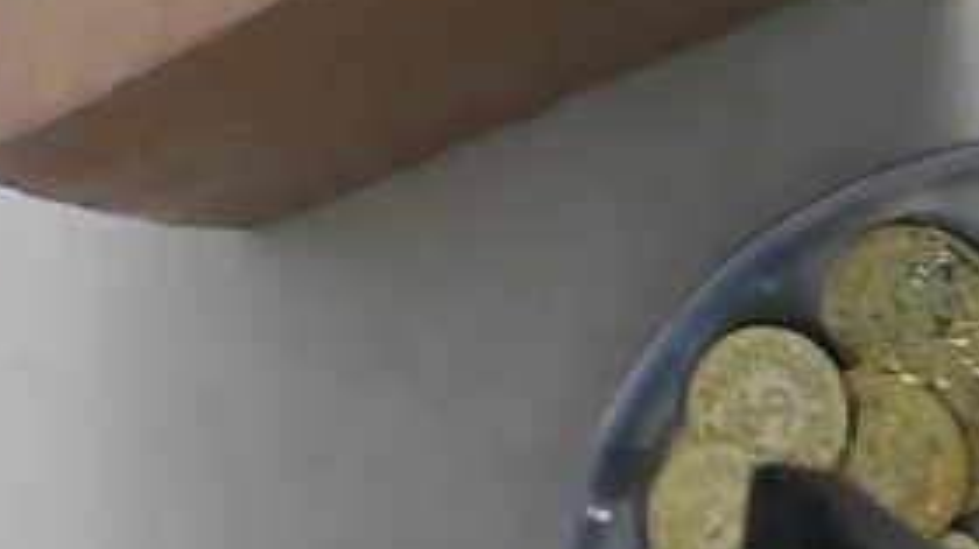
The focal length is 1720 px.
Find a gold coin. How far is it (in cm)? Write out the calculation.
Location: (763, 393)
Endpoints: (696, 369), (847, 414)
Apparent span = sqrt((847 - 696)**2 + (414 - 369)**2) = 158 px
Actual span ~ 3.1 cm
Depth = focal length * actual span / apparent span = 1720 * 3.1 / 158 = 33.7 cm
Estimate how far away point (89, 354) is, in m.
0.492
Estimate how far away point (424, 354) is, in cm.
41.8
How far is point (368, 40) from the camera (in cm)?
34.9
